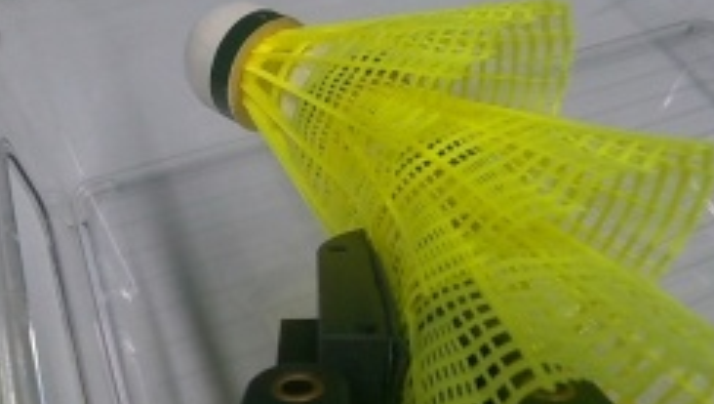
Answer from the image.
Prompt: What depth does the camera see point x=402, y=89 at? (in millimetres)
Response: Looks like 128 mm.

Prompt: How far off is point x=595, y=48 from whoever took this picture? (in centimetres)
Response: Roughly 25.5 cm.

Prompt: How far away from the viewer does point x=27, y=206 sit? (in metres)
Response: Its depth is about 0.191 m.

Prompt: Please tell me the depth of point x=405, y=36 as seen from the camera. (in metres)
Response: Around 0.134 m.

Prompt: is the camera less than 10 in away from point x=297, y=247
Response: Yep.

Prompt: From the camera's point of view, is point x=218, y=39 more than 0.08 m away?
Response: Yep.

